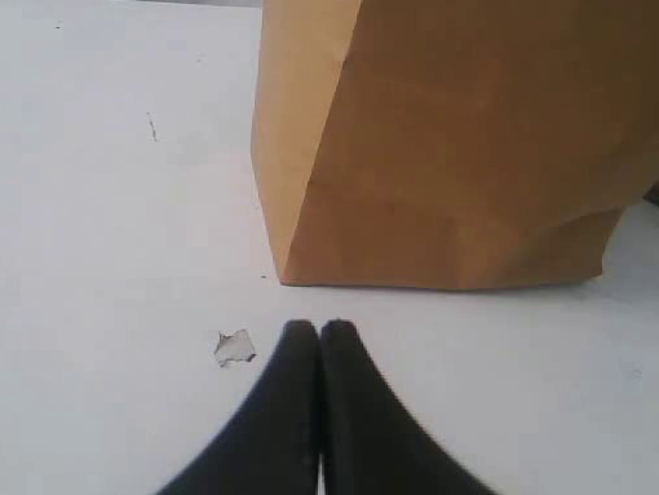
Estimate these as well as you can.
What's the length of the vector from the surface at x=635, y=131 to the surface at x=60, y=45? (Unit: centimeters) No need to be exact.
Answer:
50cm
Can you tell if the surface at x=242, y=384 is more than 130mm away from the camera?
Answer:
Yes
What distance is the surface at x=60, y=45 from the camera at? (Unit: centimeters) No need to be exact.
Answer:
58cm
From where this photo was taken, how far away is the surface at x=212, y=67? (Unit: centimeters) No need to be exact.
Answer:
60cm
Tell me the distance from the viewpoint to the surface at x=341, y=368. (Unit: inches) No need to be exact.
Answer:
4in
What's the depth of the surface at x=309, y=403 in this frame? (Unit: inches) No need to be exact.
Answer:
4in
